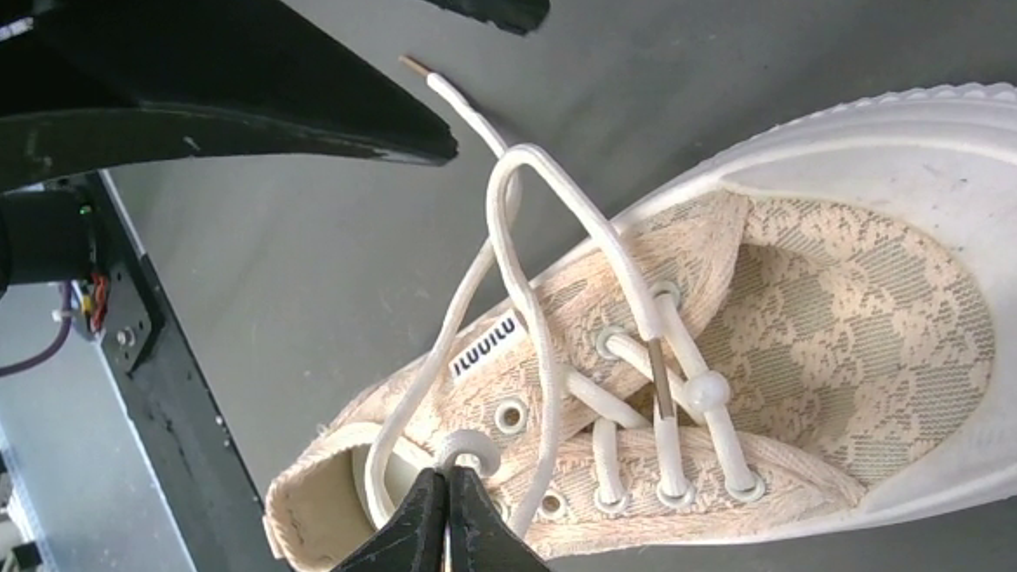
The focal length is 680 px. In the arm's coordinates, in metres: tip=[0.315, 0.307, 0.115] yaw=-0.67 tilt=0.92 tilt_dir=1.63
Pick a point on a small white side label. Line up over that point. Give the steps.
Small white side label: at (506, 332)
Going straight down, the gripper lands at: (527, 449)
Error right in the picture ≈ -0.015 m
Error up in the picture ≈ 0.026 m
Picture right, in the arm's axes = (cos(yaw), sin(yaw)) = (cos(-0.67), sin(-0.67)) = (0.784, -0.621)
Picture up, in the arm's axes = (-sin(yaw), cos(yaw)) = (0.621, 0.784)
Move = error right · picture right + error up · picture up = -0.015 · (0.784, -0.621) + 0.026 · (0.621, 0.784) = (0.004, 0.030) m
New position = tip + move = (0.315, 0.307) + (0.004, 0.030) = (0.319, 0.337) m
Length of the move = √(0.004² + 0.030²) = 0.030 m
Lined up already (within 0.02 m)? 0.030 ≥ 0.02, so no
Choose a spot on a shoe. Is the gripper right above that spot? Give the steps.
Shoe: at (810, 296)
Going straight down, the gripper lands at: (527, 449)
Error right in the picture ≈ 0.054 m
Error up in the picture ≈ 0.040 m
Picture right, in the arm's axes = (cos(yaw), sin(yaw)) = (cos(-0.67), sin(-0.67)) = (0.784, -0.621)
Picture up, in the arm's axes = (-sin(yaw), cos(yaw)) = (0.621, 0.784)
Move = error right · picture right + error up · picture up = 0.054 · (0.784, -0.621) + 0.040 · (0.621, 0.784) = (0.067, -0.002) m
New position = tip + move = (0.315, 0.307) + (0.067, -0.002) = (0.382, 0.305) m
Length of the move = √(0.067² + (-0.002)²) = 0.067 m
Lined up (within 0.02 m)? 0.067 ≥ 0.02, so no
